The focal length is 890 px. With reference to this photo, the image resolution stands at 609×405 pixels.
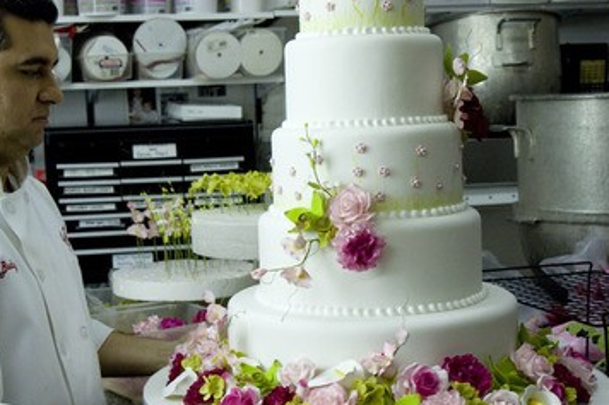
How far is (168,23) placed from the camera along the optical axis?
12.2 ft

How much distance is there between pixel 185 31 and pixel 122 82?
16.2 inches

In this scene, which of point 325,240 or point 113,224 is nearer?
point 325,240

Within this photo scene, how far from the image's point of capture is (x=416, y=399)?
1.35m

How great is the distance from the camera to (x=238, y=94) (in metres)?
4.29

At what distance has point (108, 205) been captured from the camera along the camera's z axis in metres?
3.61

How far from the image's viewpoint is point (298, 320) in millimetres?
1493

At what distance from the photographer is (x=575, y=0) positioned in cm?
407

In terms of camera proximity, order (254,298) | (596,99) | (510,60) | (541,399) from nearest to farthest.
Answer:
(541,399)
(254,298)
(596,99)
(510,60)

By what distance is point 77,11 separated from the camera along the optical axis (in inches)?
150

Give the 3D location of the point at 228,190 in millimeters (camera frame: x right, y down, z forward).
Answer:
(-218, -34, 2527)

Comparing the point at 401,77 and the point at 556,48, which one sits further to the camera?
the point at 556,48

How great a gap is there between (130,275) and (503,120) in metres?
1.73

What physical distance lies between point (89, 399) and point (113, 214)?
6.88 ft

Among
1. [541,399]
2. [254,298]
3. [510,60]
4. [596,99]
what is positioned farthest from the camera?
[510,60]

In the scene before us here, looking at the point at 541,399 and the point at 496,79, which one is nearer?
the point at 541,399

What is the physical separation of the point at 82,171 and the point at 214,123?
58cm

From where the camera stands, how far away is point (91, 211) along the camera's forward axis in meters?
3.61

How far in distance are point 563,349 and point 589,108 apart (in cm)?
103

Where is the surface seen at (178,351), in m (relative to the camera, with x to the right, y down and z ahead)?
(-0.23, 0.28, 1.65)

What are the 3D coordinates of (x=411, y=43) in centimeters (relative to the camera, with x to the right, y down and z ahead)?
(19, -28, 155)

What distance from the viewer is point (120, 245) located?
368 centimetres

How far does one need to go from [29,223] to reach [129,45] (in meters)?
2.44
